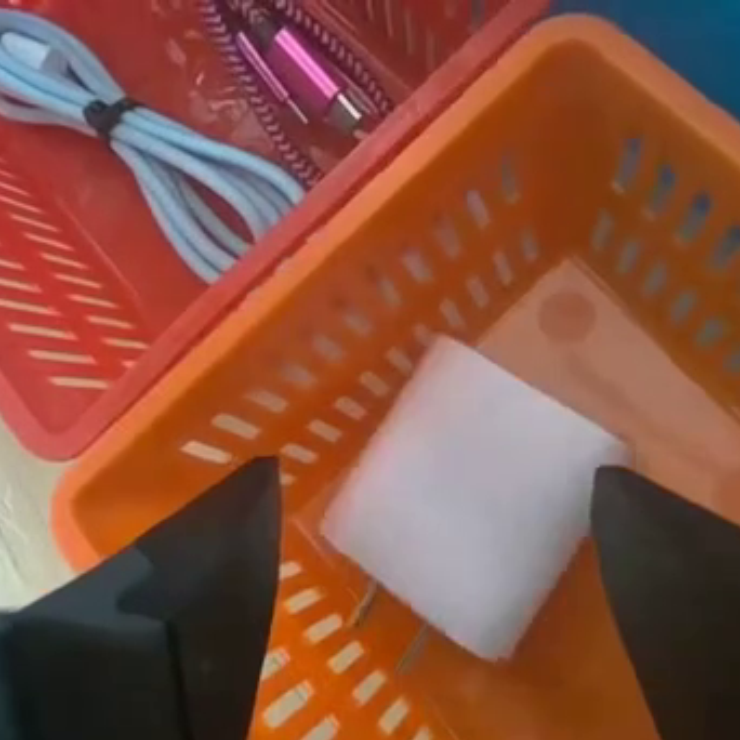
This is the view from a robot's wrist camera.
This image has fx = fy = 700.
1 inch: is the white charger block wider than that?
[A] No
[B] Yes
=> [B]
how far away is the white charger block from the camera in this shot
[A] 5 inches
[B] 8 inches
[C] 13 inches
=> [A]
